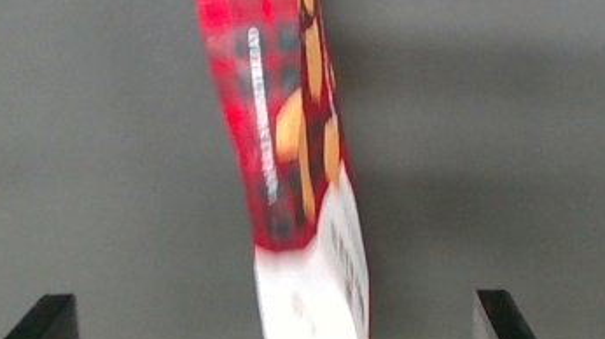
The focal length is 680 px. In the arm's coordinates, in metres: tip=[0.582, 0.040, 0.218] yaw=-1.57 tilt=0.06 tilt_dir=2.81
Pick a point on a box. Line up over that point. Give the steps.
Box: at (287, 149)
Going straight down, the gripper lands at: (296, 138)
Offset right in the picture ≈ -0.004 m
Offset up in the picture ≈ -0.004 m
Picture right, in the arm's axes = (cos(yaw), sin(yaw)) = (cos(-1.57), sin(-1.57)) = (0.001, -1.000)
Picture up, in the arm's axes = (-sin(yaw), cos(yaw)) = (1.000, 0.001)
Move = offset right · picture right + offset up · picture up = -0.004 · (0.001, -1.000) + (-0.004) · (1.000, 0.001) = (-0.004, 0.004) m
Target = tip + move = (0.582, 0.040) + (-0.004, 0.004) = (0.578, 0.044) m
Distance to move = √((-0.004)² + 0.004²) = 0.006 m
Lined up to begin with (within 0.02 m)? 0.006 < 0.02, so yes
